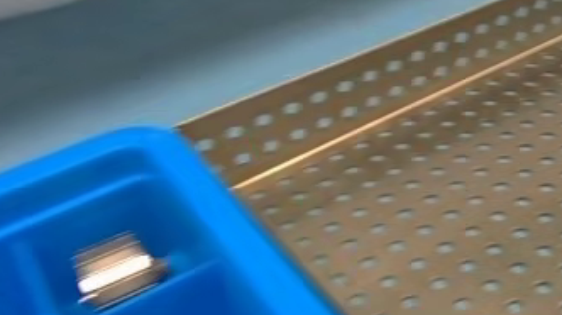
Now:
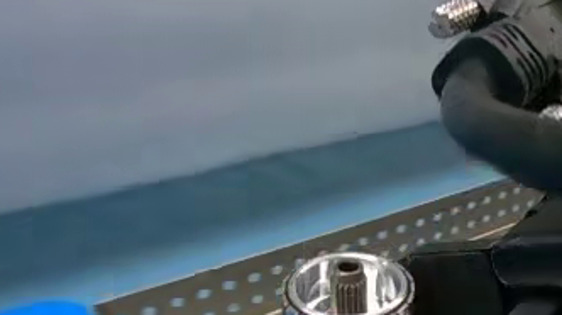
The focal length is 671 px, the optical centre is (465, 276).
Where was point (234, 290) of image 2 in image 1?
[327, 102]
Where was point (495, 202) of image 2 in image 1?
out of view
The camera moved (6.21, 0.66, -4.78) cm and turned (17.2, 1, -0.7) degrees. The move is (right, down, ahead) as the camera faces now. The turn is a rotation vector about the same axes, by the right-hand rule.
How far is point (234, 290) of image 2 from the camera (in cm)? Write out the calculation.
Same point in image 1: (327, 102)
Lens distortion: small
Corrected for the turn = (327, 102) rotated by (-17.2, -1, 0.7) degrees = (320, 305)
Shift in x = 320 - 234 = 86 px
Pixels from centre = 320 - 465 = -145 px
Depth = (focal length * move right - pixels from centre * move ahead) / shift = (671 * 6.21 - (-145) * (-4.78)) / 86 = (4166.91 - 693.1) / 86 = 3473.81 / 86 = 40.4 cm
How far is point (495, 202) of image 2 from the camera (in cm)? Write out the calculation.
Same point in image 1: out of view, so can't triangulate
Estimated depth ≈ 50.6 cm
